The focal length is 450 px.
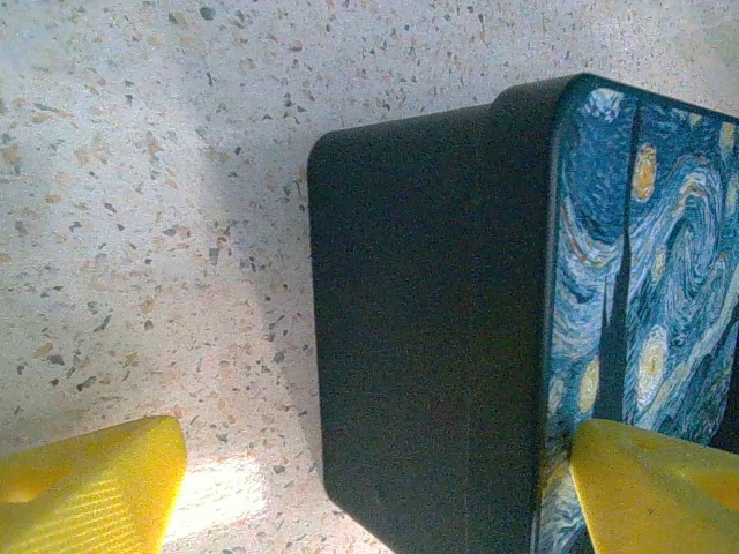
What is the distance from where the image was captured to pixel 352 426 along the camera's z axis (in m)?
0.126

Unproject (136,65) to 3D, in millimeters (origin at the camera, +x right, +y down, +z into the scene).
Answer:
(-51, -46, 97)

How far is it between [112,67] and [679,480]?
127 mm

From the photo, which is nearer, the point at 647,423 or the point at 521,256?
the point at 521,256

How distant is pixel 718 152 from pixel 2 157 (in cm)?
18.2

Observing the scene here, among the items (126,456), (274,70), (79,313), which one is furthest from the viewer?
(274,70)

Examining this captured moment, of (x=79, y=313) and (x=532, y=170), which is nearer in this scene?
(x=532, y=170)

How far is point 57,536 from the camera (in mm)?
59

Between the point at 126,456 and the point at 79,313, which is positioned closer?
the point at 126,456

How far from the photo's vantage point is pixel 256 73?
0.115m

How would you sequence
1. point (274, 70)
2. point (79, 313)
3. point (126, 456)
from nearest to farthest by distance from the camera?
point (126, 456), point (79, 313), point (274, 70)

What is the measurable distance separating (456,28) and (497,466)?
0.147 meters

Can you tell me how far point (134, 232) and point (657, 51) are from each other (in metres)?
0.332

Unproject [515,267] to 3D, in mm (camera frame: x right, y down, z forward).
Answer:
(25, -2, 78)

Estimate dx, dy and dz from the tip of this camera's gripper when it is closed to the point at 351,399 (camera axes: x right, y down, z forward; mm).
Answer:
(-6, 0, 32)

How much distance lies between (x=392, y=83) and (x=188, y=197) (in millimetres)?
76

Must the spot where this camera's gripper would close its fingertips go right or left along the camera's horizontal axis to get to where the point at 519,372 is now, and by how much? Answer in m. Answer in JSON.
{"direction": "right", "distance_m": 0.025}

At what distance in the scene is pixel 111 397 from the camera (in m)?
0.102

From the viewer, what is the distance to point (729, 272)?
0.538 ft

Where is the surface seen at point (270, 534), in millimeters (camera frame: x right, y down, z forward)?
(-30, 79, 136)

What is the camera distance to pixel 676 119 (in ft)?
0.343

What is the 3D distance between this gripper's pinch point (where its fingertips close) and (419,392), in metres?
0.016

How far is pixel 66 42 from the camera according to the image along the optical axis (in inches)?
3.48

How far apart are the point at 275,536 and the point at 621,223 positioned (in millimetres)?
130

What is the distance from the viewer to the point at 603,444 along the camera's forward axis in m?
0.080

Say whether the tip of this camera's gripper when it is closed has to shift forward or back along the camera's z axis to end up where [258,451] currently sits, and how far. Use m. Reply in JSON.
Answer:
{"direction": "forward", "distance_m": 0.037}

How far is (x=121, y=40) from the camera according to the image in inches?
3.72
